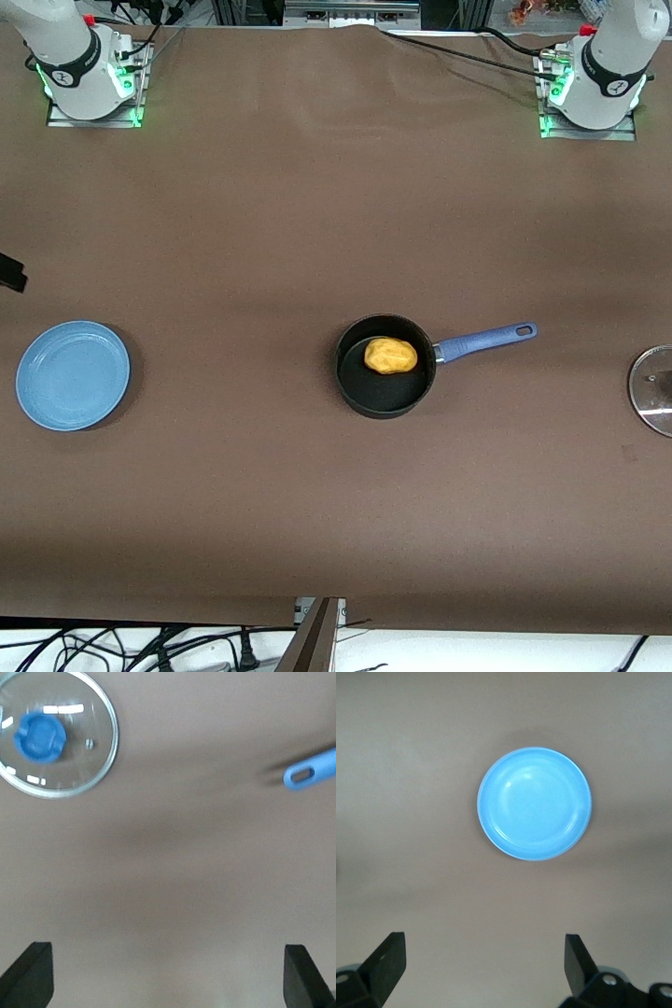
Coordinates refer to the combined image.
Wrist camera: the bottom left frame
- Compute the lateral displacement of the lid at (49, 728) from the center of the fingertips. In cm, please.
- I'd say 16.2 cm to the left.
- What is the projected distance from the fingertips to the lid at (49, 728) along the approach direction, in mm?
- 306 mm.
